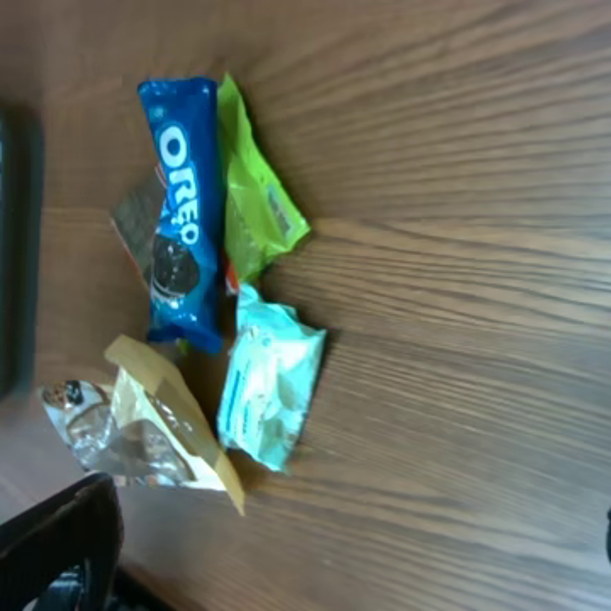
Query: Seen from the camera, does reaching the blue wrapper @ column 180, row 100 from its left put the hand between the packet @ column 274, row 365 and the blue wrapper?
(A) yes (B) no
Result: (B)
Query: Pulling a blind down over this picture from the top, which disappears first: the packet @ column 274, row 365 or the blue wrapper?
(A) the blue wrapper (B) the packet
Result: (A)
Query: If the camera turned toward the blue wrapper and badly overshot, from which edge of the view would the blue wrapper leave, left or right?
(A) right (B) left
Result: (A)
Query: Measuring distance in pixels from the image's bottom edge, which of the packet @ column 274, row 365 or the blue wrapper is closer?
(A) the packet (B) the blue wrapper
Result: (A)
